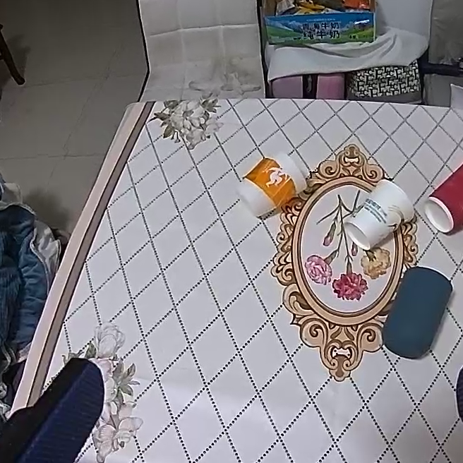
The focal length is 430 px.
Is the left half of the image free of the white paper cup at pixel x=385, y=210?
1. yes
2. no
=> 1
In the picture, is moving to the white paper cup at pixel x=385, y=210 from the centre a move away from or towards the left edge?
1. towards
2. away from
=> 2
